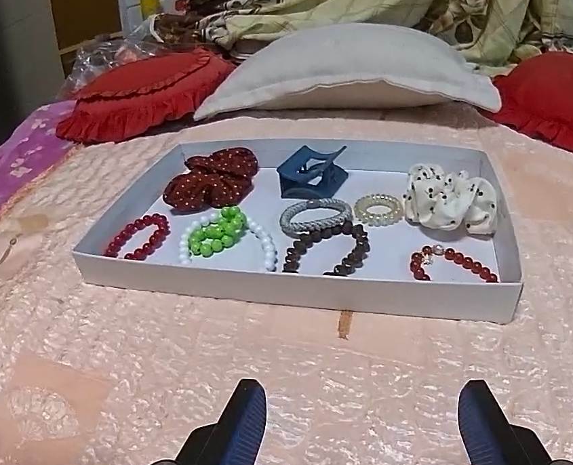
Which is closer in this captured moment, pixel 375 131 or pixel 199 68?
pixel 375 131

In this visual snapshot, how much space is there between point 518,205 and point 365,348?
0.222m

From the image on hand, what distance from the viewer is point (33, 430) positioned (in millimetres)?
210

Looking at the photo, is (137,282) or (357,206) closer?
(137,282)

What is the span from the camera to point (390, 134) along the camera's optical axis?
507 millimetres

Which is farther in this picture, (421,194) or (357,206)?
(357,206)

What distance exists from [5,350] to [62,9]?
153.8cm

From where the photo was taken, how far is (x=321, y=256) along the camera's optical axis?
312 mm

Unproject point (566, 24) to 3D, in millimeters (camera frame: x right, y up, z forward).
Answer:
(703, 588, 829)

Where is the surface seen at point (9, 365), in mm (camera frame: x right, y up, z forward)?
(-217, -91, 257)

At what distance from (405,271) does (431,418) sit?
0.120 m

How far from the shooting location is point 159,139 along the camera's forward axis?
23.03 inches

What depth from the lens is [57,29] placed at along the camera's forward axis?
1333 millimetres

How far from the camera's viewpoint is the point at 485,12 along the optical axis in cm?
88.3

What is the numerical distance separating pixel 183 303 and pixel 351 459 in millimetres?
165

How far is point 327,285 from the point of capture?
0.263 m

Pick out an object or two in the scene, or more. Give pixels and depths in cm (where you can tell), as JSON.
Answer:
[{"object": "white dotted scrunchie", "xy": [451, 200], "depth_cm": 30.3}, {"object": "red bead bracelet", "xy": [136, 238]}, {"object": "white tray", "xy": [298, 292], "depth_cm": 27.2}, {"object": "silver bangle", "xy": [316, 216]}, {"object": "dark bead bracelet", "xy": [328, 253]}, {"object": "dark red dotted scrunchie", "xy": [213, 186], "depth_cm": 38.3}]

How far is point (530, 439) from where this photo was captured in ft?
0.237
